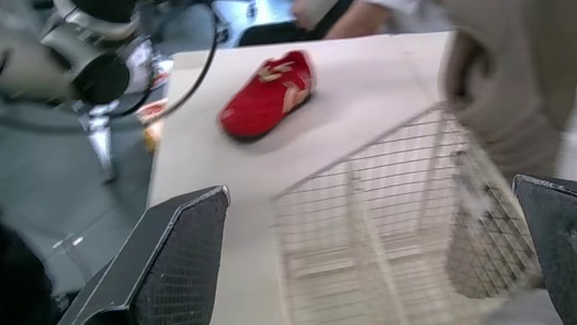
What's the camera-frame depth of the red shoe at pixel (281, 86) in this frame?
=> 56 centimeters
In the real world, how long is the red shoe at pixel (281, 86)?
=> 15 centimeters
